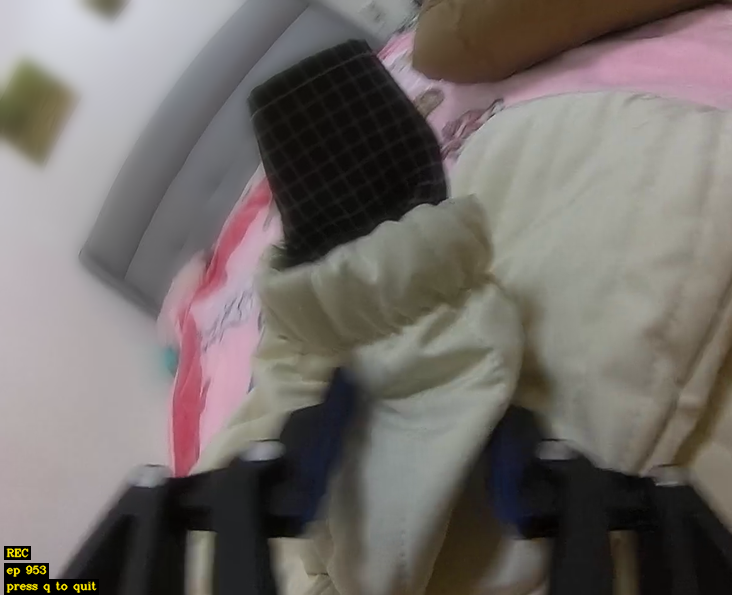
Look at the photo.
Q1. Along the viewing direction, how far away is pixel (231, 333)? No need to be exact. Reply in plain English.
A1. 0.8 m.

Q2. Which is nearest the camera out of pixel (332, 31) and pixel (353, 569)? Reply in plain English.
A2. Pixel (353, 569) is closer to the camera.

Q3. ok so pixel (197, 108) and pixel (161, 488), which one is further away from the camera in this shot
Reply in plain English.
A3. Pixel (197, 108) is more distant.

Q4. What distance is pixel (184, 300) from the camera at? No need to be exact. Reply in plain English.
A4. Maybe 1.3 m.

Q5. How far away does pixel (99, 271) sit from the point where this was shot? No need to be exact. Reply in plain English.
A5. It's roughly 1.5 m from the lens.

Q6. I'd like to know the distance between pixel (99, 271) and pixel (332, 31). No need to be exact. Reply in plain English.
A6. ~1.5 m

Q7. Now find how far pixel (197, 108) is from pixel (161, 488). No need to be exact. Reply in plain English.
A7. 1.7 m or so.

